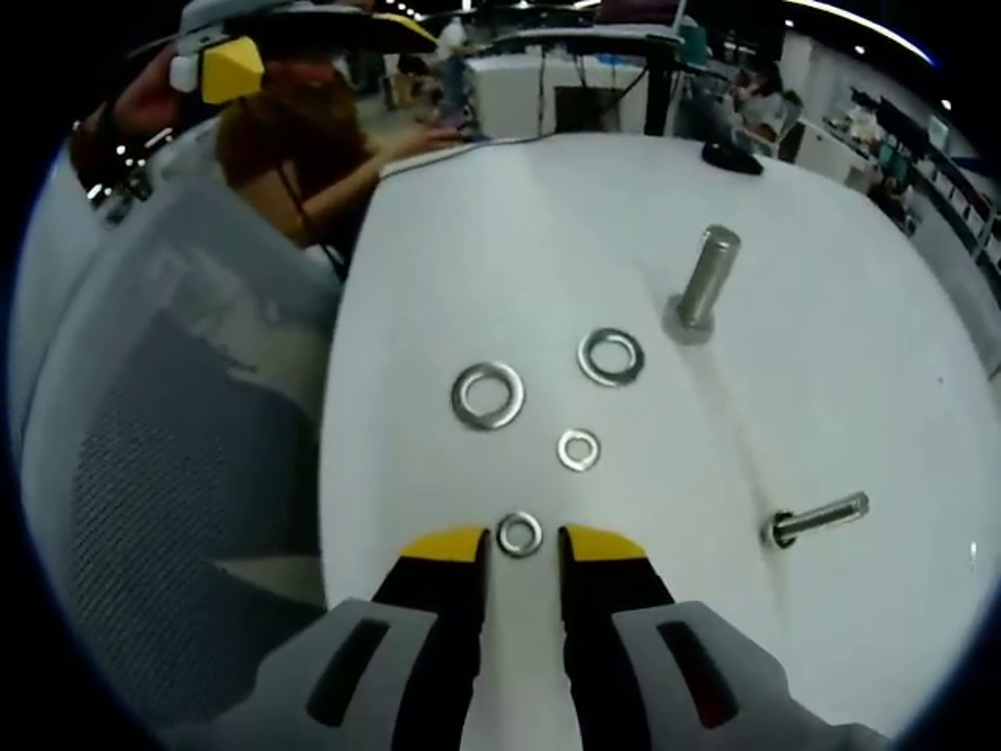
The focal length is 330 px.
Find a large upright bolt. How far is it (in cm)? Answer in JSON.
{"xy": [701, 283], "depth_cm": 14.0}
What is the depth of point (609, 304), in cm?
18.8
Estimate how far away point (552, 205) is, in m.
0.252
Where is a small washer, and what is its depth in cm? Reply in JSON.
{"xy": [577, 448], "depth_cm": 14.5}
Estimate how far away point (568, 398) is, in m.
0.159
